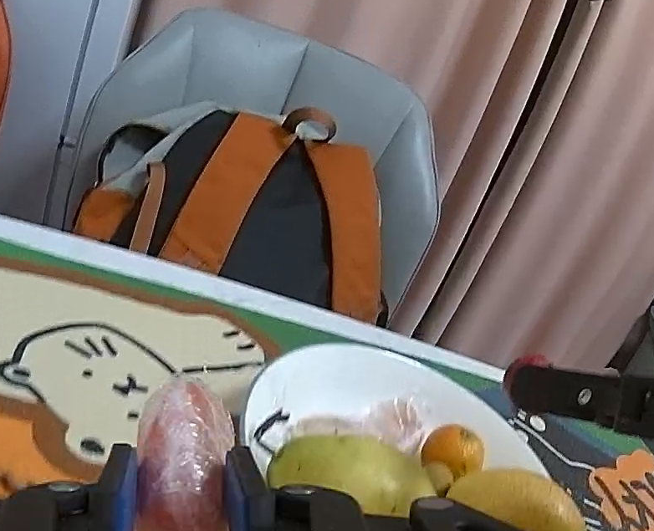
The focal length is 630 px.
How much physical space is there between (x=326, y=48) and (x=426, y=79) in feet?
2.291

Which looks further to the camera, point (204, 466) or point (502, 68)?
point (502, 68)

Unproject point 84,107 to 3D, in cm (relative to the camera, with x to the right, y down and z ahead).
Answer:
(-38.9, -26.8, 94.9)

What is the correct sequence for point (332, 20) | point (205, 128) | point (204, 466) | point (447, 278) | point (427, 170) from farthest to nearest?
point (447, 278)
point (332, 20)
point (427, 170)
point (205, 128)
point (204, 466)

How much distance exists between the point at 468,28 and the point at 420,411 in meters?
1.317

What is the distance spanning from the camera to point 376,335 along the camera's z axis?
50.9 cm

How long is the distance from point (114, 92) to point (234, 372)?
1.627ft

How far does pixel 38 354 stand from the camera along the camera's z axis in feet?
1.041

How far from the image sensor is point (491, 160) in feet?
5.205

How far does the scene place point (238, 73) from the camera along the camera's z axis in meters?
0.808

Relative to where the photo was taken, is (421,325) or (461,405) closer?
(461,405)

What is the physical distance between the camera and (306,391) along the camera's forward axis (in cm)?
35.3

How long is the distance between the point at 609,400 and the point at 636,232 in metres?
1.871

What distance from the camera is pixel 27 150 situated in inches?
37.12

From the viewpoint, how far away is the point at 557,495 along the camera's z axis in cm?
29.2

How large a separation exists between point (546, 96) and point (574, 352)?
0.904 metres

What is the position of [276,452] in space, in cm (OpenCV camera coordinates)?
(-2.2, 8.6, 27.8)

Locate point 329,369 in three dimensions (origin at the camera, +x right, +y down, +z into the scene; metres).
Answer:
(0.002, 0.062, 0.371)

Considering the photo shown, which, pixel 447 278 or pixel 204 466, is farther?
pixel 447 278

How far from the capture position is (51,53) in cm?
89.0

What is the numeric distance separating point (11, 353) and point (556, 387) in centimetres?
27.6

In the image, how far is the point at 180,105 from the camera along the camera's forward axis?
30.56 inches

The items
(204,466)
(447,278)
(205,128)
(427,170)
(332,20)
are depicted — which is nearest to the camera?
(204,466)
